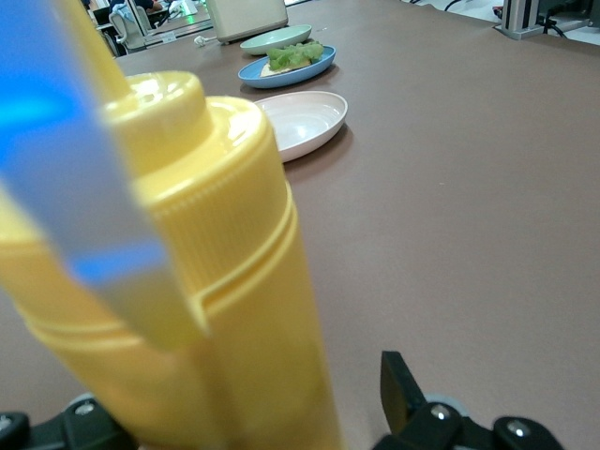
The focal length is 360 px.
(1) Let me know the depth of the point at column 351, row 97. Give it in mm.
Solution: The camera is 544 millimeters from the point at column 351, row 97.
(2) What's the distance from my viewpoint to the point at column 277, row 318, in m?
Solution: The depth is 0.087 meters.
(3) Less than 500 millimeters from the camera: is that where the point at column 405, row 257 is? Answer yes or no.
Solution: Yes.
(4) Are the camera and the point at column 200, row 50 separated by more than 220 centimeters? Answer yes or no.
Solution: No.
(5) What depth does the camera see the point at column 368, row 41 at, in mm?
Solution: I'd say 792 millimeters.
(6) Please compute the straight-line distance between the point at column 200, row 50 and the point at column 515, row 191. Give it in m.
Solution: About 1.255 meters apart.
